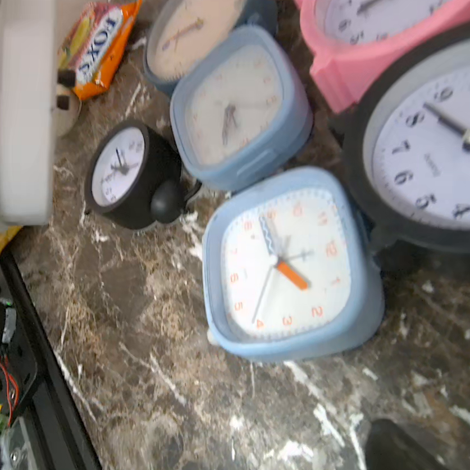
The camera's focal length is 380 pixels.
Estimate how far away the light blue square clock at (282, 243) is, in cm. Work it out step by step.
Real span ≈ 9.3 cm
Edge pixels: (269, 178), (305, 357)
Span in pixels = √((305 − 269)² + (357 − 178)²) = 183 px
Distance = focal length × real span / span in pixels = 380 × 9.3 / 183 = 19.3 cm
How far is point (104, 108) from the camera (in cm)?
46.6
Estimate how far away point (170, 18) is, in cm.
36.9
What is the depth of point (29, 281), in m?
0.448
